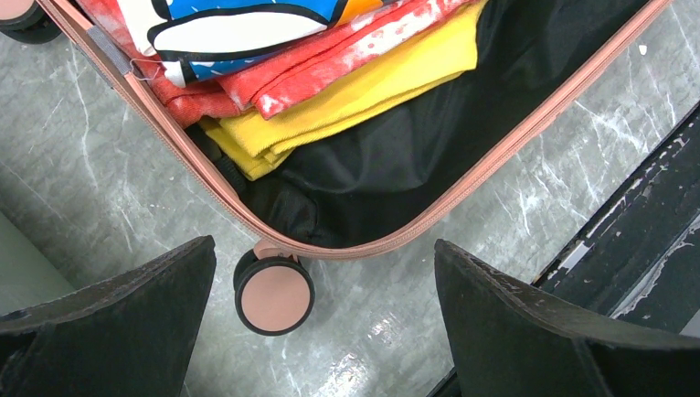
So is the wheel at pixel column 275, row 295 further from the camera than 10 cm, would you say? Return a boolean.
True
Say the depth of the surface at column 674, row 286.
35.6 cm.
farther from camera: the surface at column 436, row 158 than the surface at column 673, row 6? Return a boolean.
False
please estimate depth for the surface at column 397, row 120
31.0 cm.
So how far away from us is the surface at column 325, row 263 in this picture?
32.5 cm.
